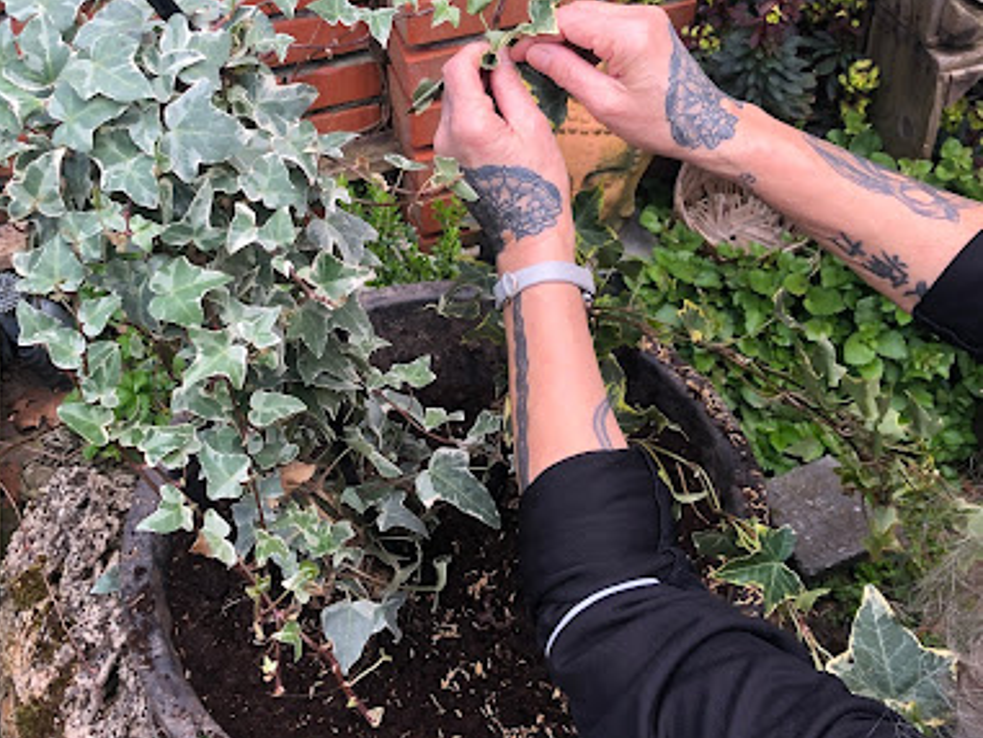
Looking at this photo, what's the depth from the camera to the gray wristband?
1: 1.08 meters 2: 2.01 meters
1: 1.08 meters
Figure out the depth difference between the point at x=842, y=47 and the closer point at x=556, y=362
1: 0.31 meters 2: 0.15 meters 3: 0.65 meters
3: 0.65 meters
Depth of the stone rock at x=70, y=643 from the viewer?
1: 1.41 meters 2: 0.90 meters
1: 1.41 meters
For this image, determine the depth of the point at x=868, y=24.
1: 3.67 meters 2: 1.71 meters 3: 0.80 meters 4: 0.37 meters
2: 1.71 meters
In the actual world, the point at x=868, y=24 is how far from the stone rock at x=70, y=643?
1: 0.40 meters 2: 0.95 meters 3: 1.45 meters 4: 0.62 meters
2: 0.95 meters
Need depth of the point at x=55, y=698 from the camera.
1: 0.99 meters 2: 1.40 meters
2: 1.40 meters
